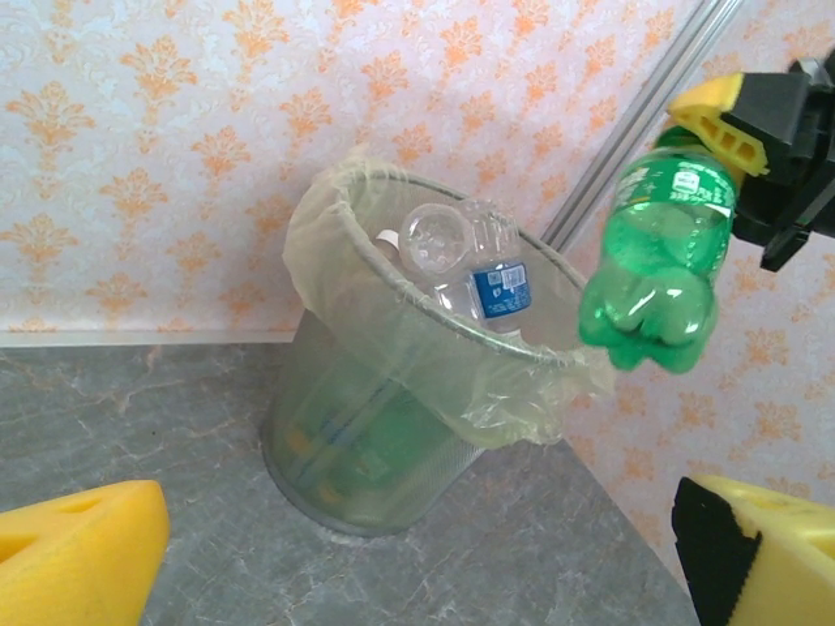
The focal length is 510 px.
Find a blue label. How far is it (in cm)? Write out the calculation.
Location: (502, 287)
Edges: (498, 267), (508, 313)
Size in the image = √((508 − 498)² + (313 − 267)²) = 47 px
Real size ≈ 4.7 cm
Depth = focal length × real size / size in the image = 510 × 4.7 / 47 = 51.0 cm
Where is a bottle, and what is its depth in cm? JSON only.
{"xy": [647, 305], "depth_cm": 23.1}
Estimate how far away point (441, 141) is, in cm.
64.2
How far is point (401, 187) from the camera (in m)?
0.516
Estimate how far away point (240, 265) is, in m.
0.620
